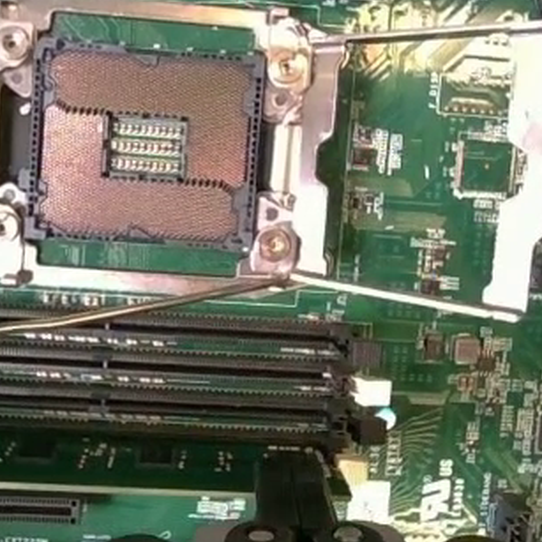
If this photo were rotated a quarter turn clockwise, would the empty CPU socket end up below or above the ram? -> below
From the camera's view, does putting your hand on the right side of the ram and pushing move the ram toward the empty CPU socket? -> no
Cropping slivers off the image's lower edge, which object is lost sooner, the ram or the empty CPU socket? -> the ram
